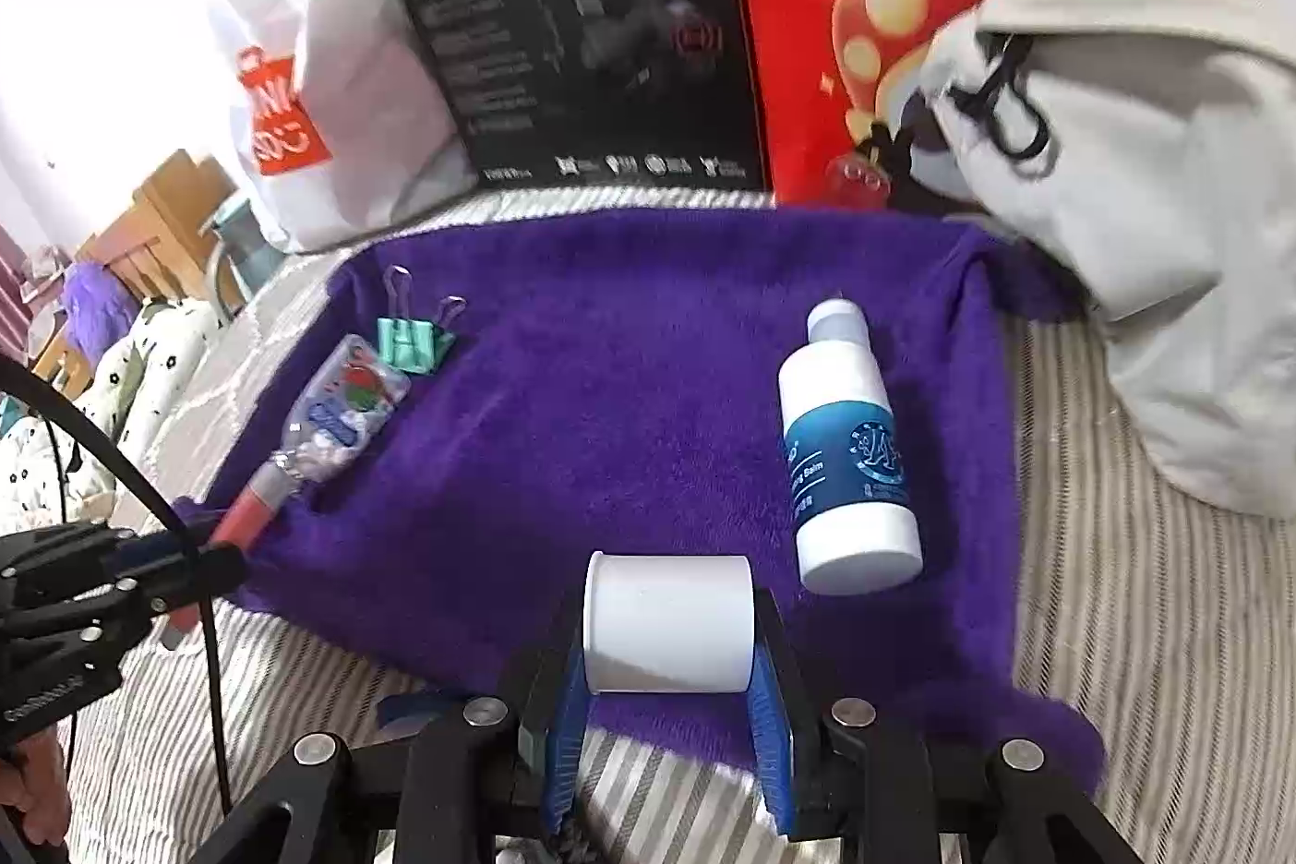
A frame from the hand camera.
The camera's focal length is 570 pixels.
If objects were handed over in order from the top of the image to the bottom, which of the white roll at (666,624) or the small white plastic cap at (834,320) would be handed over first?
the small white plastic cap
If detections are sorted by top-left-origin y in descending order, which comes first, the white roll or the small white plastic cap at (834,320)?
the white roll
Would a stick that only spans the distance from the camera to the small white plastic cap at (834,320) be long enough to touch the white roll from the camera?
yes
To make 'the white roll is ___ the camera than the small white plastic cap at (834,320)' true, which would you put in the blank, farther from or closer to?
closer to
